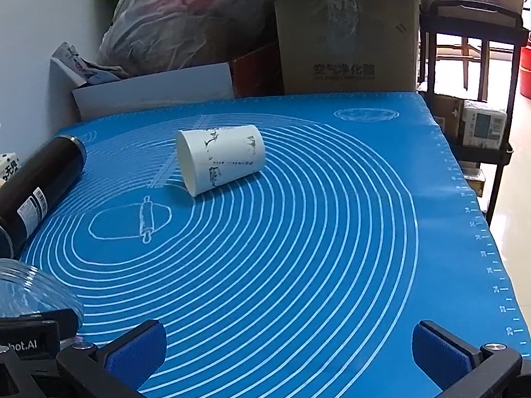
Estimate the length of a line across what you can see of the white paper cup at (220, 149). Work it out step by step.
Actual size: about 5.6 cm
Opposite edges: (218, 128), (224, 183)
Size in the image = sqrt((224 - 218)^2 + (183 - 128)^2) = 55 px
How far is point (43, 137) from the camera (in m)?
0.628
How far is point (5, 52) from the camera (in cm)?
48.7
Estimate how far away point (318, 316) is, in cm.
25.5
